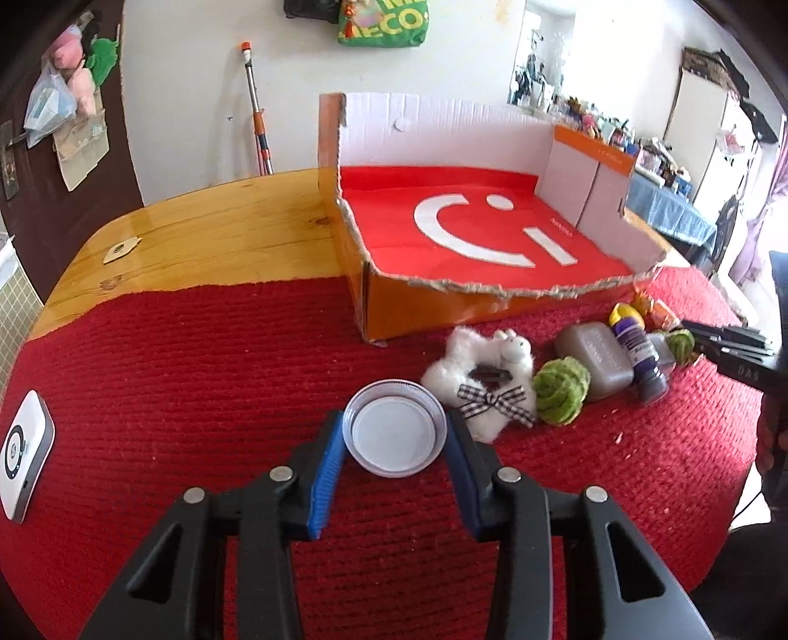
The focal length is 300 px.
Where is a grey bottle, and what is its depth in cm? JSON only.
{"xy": [596, 360], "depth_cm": 14.8}
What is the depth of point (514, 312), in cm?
17.2
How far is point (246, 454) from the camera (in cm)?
11.8
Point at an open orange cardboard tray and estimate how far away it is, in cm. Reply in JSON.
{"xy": [443, 305], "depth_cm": 14.5}
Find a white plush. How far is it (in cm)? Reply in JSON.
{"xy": [473, 365], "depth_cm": 14.9}
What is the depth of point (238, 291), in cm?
18.2
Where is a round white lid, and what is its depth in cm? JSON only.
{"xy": [394, 436], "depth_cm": 11.5}
